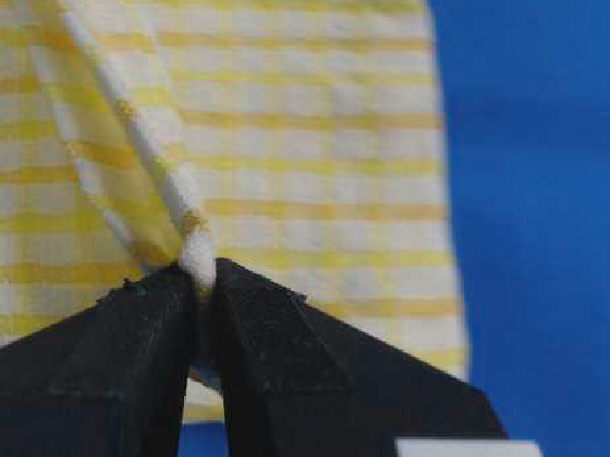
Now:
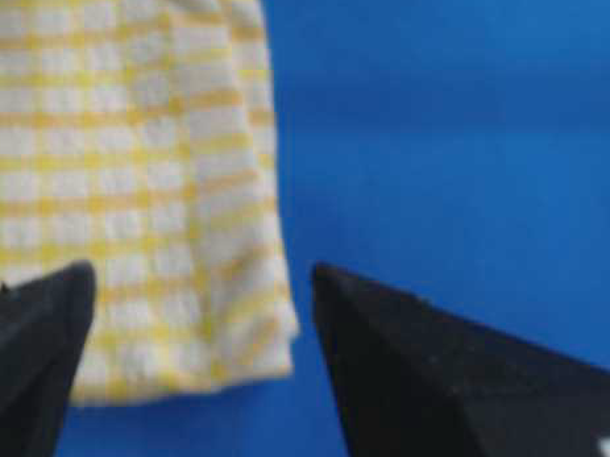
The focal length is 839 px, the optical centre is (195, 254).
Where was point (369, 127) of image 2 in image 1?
[538, 154]
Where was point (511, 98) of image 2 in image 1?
out of view
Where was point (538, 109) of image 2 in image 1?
out of view
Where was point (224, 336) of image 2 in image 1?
hidden
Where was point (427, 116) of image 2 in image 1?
[599, 147]
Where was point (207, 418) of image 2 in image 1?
hidden
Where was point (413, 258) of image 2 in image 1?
[582, 298]
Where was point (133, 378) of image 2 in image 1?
hidden
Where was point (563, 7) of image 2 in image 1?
out of view
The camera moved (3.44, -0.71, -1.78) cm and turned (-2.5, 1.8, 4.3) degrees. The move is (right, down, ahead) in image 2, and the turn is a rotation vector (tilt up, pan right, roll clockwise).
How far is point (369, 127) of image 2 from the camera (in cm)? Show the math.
Match in image 1: (538, 154)
Lens distortion: small
Corrected for the turn = (538, 154) rotated by (2.5, -1.8, -4.3) degrees = (500, 94)
Disparity in x = 500 − 369 = 131 px
Pixels from centre = 500 − 195 = 305 px
Depth = (focal length × move right − pixels from centre × move ahead) / disparity = (839 × 3.44 − 305 × (-1.78)) / 131 = (2886.16 − (-542.9)) / 131 = 3429.06 / 131 = 26.2 cm
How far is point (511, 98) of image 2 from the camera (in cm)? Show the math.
Match in image 1: out of view, so can't triangulate
Estimated depth ≈ 27.1 cm
